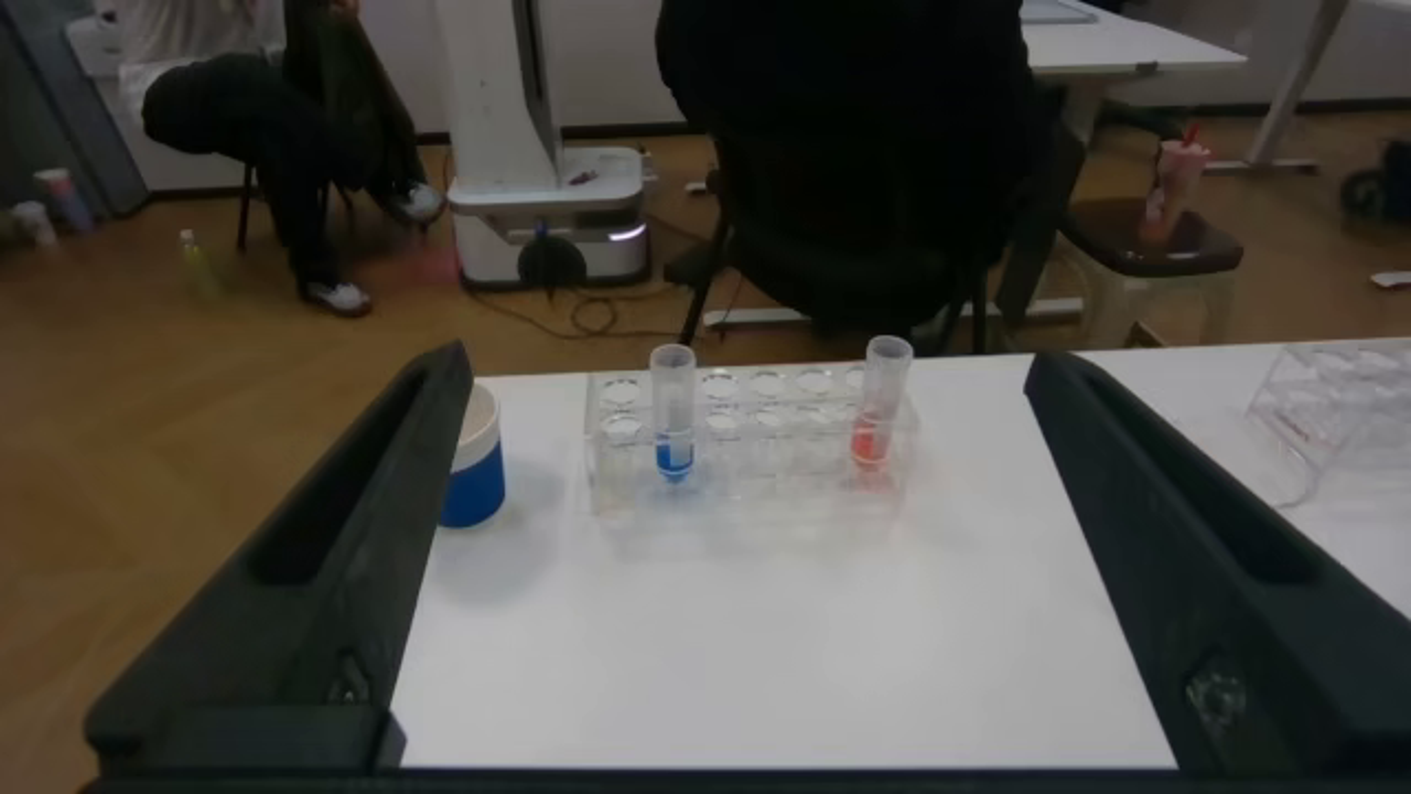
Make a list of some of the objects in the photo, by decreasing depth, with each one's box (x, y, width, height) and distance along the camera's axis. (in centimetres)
- plastic bottle: [35, 168, 60, 66], 239.5 cm
- plastic bottle: [181, 229, 42, 71], 210.0 cm
- white mobile robot base: [437, 0, 213, 289], 205.0 cm
- white desk: [1023, 0, 223, 141], 157.7 cm
- brown stool: [1060, 198, 183, 150], 137.0 cm
- pink cup with straw: [1140, 126, 70, 119], 129.6 cm
- black chair: [668, 130, 326, 223], 123.0 cm
- clear plastic tube rack: [584, 364, 333, 163], 55.5 cm
- clear plastic test tube: [851, 335, 62, 135], 49.0 cm
- clear plastic test tube: [650, 344, 47, 139], 48.6 cm
- blue and white cup: [441, 384, 64, 145], 48.4 cm
- white desk: [392, 346, 1019, 422], 44.9 cm

